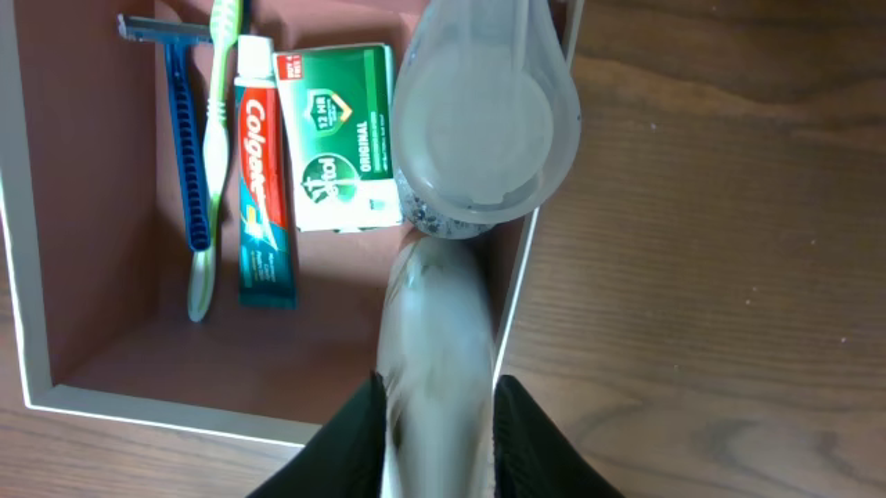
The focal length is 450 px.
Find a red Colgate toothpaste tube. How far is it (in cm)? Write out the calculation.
Position in the image: (266, 260)
Opposite edges: (262, 37), (268, 305)
Apparent span = √((268 − 262)² + (305 − 37)²) = 268 px
Actual span ≈ 14.4 cm
Distance from the camera = focal length × actual span ÷ apparent span = 450 × 14.4 ÷ 268 = 24.2 cm
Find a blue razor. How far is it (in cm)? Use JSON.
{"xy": [180, 35], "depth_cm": 21.1}
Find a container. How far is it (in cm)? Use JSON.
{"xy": [251, 374], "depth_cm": 23.0}
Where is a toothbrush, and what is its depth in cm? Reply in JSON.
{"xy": [201, 285], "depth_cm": 25.5}
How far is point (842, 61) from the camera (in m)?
0.232
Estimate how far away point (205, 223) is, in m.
0.238
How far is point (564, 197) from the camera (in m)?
0.254
